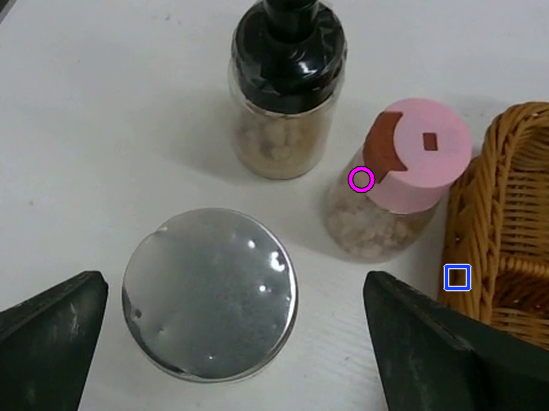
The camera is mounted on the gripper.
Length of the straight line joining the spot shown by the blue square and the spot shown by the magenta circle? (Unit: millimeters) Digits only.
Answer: 88
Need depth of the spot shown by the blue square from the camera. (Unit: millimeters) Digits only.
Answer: 275
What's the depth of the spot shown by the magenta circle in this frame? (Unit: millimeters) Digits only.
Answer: 243
